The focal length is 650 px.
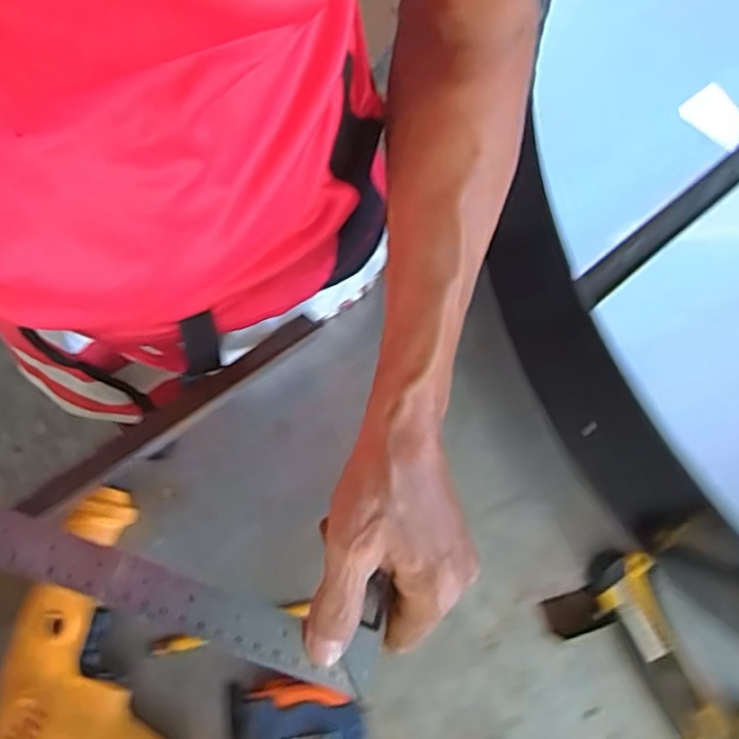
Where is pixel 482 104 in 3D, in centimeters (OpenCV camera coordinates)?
(5.7, -13.5, 32.8)

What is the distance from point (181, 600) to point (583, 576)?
12.54 inches

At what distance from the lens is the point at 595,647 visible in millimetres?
510

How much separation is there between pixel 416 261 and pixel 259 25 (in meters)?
0.15

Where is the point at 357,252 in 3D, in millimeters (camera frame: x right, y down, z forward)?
(-9, -81, 442)

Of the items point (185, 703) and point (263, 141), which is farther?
point (185, 703)

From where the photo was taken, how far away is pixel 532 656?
510 mm

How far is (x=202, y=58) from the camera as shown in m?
0.23

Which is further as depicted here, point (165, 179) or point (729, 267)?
point (729, 267)

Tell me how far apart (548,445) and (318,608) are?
0.28 metres

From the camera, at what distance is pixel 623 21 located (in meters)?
1.36

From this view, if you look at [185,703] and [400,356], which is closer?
[400,356]

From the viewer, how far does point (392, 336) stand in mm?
348

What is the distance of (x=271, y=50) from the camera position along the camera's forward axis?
24.5 centimetres

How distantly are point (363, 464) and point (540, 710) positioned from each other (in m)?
0.29

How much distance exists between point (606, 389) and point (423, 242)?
28.6cm

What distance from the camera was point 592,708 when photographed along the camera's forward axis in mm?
503

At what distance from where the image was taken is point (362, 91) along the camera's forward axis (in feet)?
1.21

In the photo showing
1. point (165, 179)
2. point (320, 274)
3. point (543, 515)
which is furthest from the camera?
point (543, 515)

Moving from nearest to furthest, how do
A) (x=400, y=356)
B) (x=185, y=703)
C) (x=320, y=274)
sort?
(x=400, y=356) < (x=320, y=274) < (x=185, y=703)

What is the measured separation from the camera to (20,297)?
30.6 cm

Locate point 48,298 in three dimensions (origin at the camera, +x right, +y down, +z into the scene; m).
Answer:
(-0.160, -0.036, 0.312)

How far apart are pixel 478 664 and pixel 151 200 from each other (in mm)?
407
